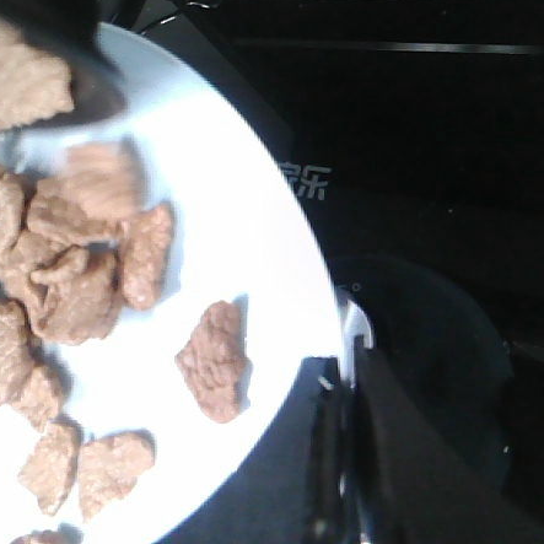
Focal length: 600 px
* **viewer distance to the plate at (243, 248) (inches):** 5.1
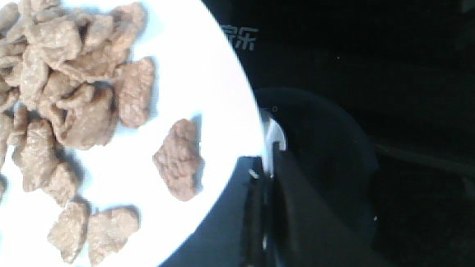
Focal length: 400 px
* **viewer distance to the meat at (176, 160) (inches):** 5.4
